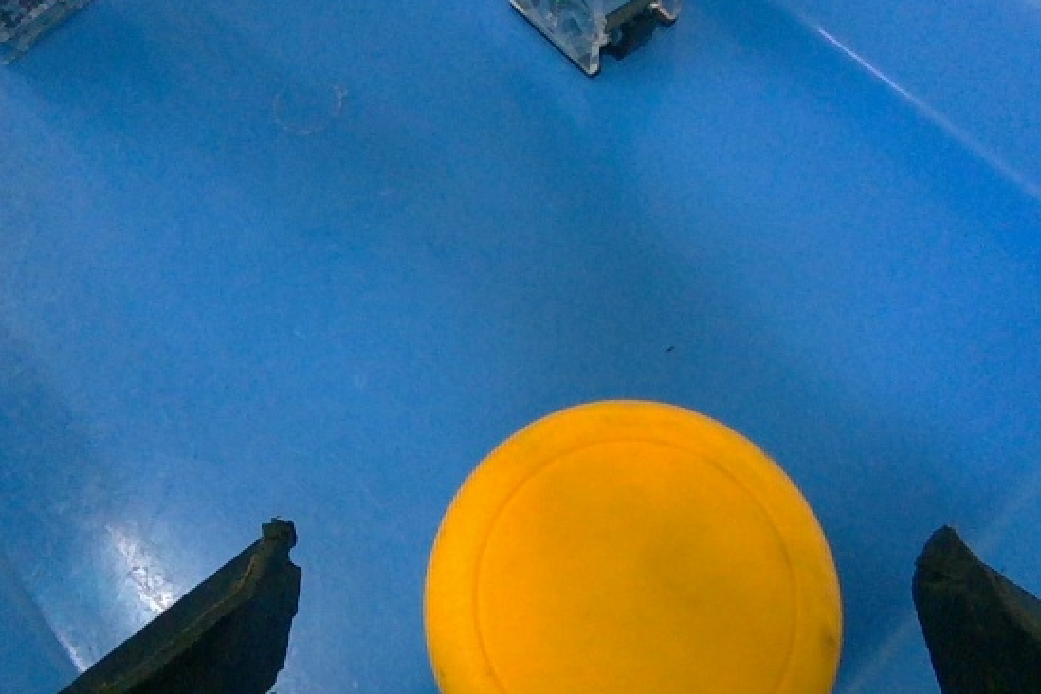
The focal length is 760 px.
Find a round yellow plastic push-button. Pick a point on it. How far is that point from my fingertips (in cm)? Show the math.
Where the fingertips would meet: pixel (600, 560), depth: about 10.1 cm
Round yellow plastic push-button: pixel (634, 620), depth: about 6.7 cm
Forward = object depth - fingertip depth = 6.7 - 10.1 = -3.4 cm
Right of the fingertips: about 0.0 cm
Down from the fingertips: about -0.2 cm
Straight-line distance = sqrt(forward^2 + right^2 + down^2) = sqrt((-3.4)^2 + 0.0^2 + (-0.2)^2) = 3.4 cm
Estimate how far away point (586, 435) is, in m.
0.074
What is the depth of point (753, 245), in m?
0.165
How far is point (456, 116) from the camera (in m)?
0.179
